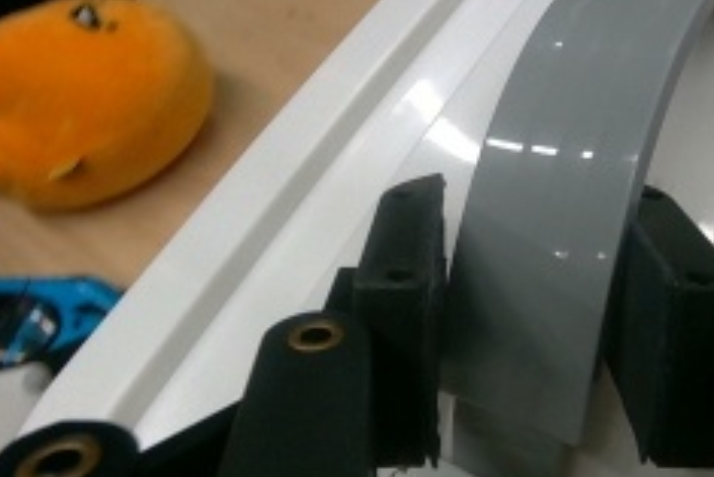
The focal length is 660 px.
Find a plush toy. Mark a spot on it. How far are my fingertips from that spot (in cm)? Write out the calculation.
Where the fingertips would meet: pixel (506, 241), depth ≈ 11.2 cm
Plush toy: pixel (74, 86), depth ≈ 33.9 cm
Ahead = object depth - fingertip depth = 33.9 - 11.2 = 22.7 cm
Right of the fingertips ≈ -20.5 cm
Down from the fingertips ≈ -6.7 cm
Distance = √(ahead² + right² + down²) = √(22.7² + (-20.5)² + (-6.7)²) = 31.3 cm
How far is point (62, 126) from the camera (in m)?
0.342
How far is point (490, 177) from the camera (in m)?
0.097
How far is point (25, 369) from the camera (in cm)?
19.6
